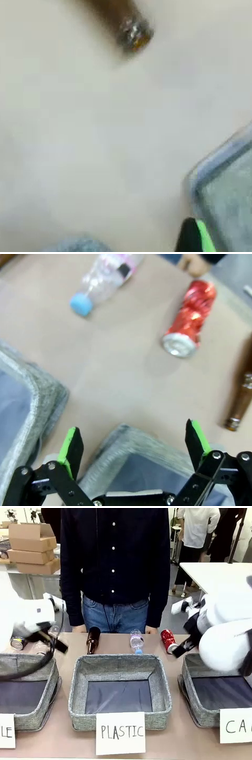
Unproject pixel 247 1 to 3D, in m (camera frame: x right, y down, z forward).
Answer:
(0.105, -0.102, 0.312)

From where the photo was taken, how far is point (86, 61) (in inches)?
11.65

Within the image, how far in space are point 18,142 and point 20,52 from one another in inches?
2.74

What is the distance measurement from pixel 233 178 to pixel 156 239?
88mm

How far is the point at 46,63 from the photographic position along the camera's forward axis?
29.4cm

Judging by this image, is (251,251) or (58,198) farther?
(58,198)

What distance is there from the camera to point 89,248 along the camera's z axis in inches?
10.84

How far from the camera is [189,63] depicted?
11.88 inches

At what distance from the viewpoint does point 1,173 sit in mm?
281

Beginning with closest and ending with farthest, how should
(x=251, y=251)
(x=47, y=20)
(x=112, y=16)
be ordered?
(x=251, y=251) < (x=112, y=16) < (x=47, y=20)

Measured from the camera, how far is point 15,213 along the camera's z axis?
0.28 meters

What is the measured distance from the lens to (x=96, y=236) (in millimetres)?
280

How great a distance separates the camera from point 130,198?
0.29 meters

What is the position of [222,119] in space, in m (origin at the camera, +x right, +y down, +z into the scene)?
(0.074, -0.005, 0.298)

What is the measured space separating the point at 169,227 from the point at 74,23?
0.17 m

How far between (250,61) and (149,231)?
15.3 centimetres

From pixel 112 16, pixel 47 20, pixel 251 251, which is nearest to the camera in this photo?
pixel 251 251

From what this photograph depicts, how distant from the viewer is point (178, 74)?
30.0 cm

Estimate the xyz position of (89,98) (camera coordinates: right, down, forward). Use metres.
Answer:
(-0.026, -0.020, 0.293)

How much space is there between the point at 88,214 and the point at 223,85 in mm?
141

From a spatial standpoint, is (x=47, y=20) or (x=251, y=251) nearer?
(x=251, y=251)

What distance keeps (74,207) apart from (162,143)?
0.08 m
